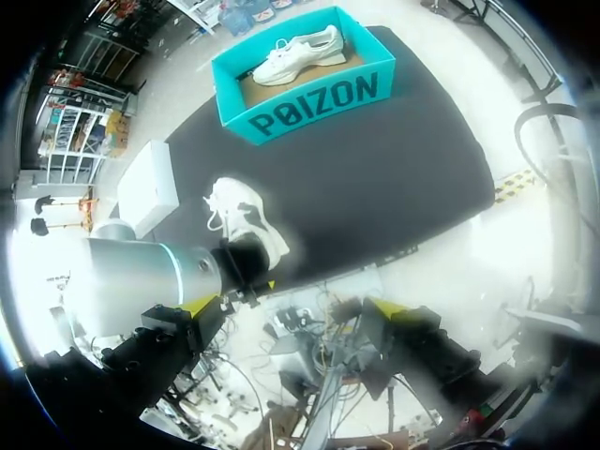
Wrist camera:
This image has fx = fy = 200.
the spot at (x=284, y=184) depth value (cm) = 50.7
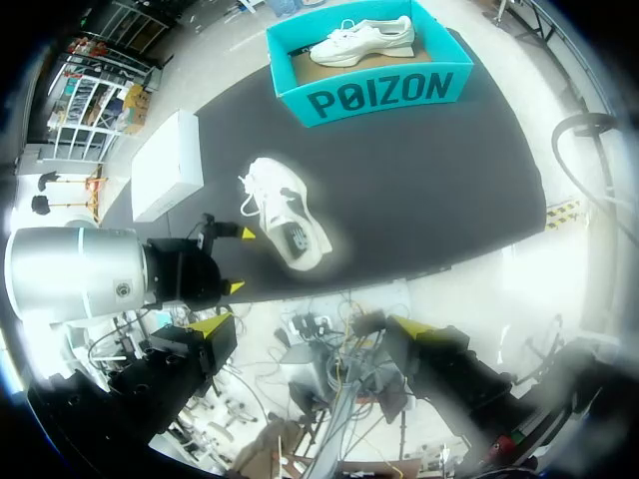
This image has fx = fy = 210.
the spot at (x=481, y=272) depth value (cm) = 97.1
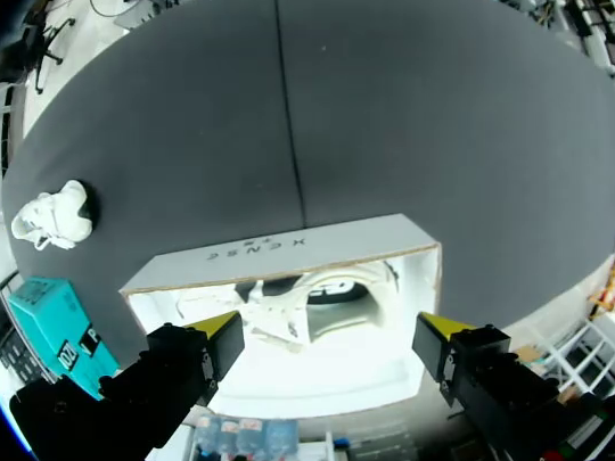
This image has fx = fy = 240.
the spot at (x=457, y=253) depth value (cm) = 31.8
